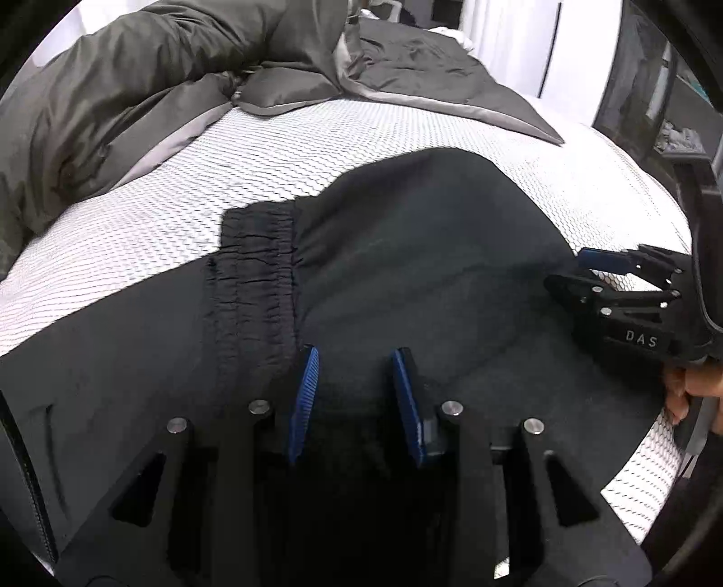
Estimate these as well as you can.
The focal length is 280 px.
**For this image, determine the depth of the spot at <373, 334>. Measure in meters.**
0.15 meters

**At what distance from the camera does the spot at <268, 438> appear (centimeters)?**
7 centimeters

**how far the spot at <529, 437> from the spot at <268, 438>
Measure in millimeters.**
76 millimeters

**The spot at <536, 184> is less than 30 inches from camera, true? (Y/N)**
Y

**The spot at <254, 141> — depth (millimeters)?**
352 millimeters

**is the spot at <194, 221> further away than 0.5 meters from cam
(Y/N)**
N

